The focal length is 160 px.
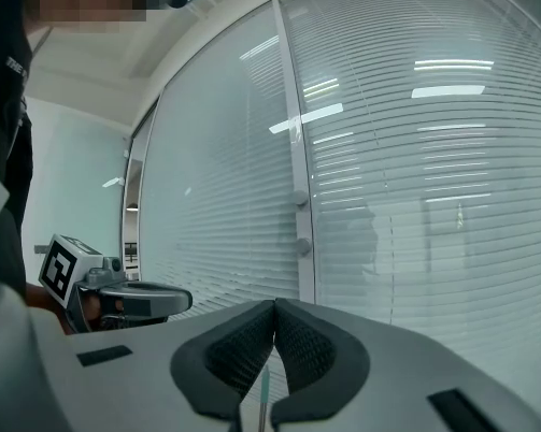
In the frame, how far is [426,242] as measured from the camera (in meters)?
0.217

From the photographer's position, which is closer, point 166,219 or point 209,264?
point 209,264

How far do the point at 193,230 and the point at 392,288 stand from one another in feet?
1.991

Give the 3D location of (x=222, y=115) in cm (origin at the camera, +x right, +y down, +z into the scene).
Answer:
(-18.0, -37.1, 53.6)

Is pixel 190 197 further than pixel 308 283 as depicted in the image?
Yes

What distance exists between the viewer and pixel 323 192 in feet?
1.076

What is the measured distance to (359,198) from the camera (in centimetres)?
28.8

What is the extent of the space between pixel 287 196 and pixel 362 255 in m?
0.205

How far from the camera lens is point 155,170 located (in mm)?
828

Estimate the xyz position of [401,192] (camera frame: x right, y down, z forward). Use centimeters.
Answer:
(24.1, -4.4, 24.7)

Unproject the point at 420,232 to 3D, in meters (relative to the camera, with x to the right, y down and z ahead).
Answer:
(0.266, 0.029, 0.225)

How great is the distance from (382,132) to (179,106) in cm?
101.8

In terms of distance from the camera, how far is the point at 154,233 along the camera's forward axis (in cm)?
76.1

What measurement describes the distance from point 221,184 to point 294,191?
260mm

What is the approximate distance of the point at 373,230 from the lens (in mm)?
271

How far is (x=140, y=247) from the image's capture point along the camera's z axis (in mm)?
891

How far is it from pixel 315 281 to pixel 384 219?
0.184 metres

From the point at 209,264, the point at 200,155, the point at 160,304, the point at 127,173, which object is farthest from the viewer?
the point at 127,173

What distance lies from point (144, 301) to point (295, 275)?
287mm

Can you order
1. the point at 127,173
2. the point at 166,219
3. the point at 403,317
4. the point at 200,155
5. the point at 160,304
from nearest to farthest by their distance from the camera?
the point at 160,304 → the point at 403,317 → the point at 200,155 → the point at 166,219 → the point at 127,173

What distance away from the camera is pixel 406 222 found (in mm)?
240

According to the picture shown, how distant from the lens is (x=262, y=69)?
0.456 m

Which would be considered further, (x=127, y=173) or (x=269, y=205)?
(x=127, y=173)
